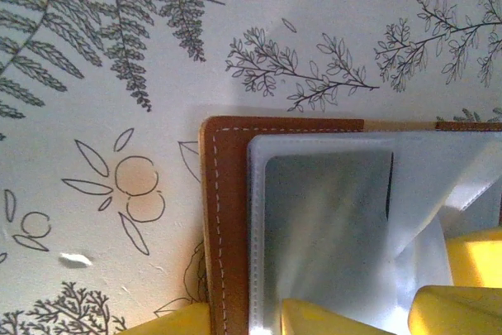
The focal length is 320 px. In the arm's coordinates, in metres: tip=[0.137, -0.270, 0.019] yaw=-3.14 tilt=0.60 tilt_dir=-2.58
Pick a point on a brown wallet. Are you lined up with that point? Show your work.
Brown wallet: at (225, 136)
Spot straight below the gripper: (246, 316)
Offset right in the picture ~ -0.005 m
Offset up in the picture ~ 0.051 m
Picture right, in the arm's axes = (cos(yaw), sin(yaw)) = (cos(-3.14), sin(-3.14)) = (-1.000, -0.002)
Picture up, in the arm's axes = (-sin(yaw), cos(yaw)) = (0.002, -1.000)
Move = offset right * picture right + offset up * picture up = -0.005 * (-1.000, -0.002) + 0.051 * (0.002, -1.000) = (0.005, -0.051) m
Target = tip + move = (0.137, -0.270) + (0.005, -0.051) = (0.142, -0.321) m
Length of the move = sqrt(0.005**2 + (-0.051)**2) = 0.051 m
Lined up (within 0.02 m)? 0.051 >= 0.02, so no
